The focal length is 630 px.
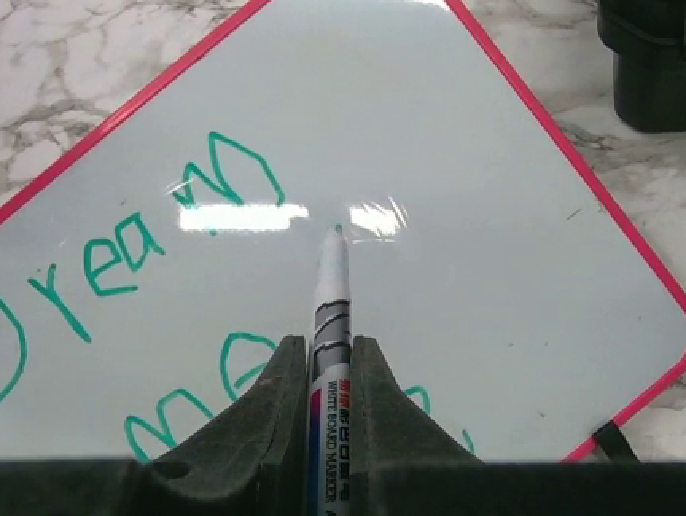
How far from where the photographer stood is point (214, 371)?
0.987 feet

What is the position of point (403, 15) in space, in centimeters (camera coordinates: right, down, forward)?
(3.0, -11.9, 30.7)

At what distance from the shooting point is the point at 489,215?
0.31 metres

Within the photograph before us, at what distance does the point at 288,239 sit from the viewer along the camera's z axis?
30.4cm

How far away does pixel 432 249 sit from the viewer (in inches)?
12.17

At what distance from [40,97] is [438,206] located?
44.1cm

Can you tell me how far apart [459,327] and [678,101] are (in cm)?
19.2

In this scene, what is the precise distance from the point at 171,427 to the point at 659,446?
0.845ft

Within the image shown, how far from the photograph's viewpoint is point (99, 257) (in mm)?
299

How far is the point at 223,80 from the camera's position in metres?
0.30

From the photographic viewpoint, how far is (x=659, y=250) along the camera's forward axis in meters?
0.37

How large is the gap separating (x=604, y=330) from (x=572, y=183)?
0.08 metres

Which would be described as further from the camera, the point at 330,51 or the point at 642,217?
the point at 642,217

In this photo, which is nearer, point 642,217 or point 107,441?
point 107,441

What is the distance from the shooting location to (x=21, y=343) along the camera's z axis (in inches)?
11.87

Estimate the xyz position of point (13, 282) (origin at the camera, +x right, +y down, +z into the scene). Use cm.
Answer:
(-15.7, 1.2, 30.0)

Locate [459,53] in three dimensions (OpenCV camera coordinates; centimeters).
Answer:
(5.7, -10.0, 30.7)

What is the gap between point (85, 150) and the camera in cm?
29.9

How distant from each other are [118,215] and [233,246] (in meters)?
0.06

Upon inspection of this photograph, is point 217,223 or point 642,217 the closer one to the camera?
point 217,223

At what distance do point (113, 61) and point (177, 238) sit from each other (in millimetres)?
343
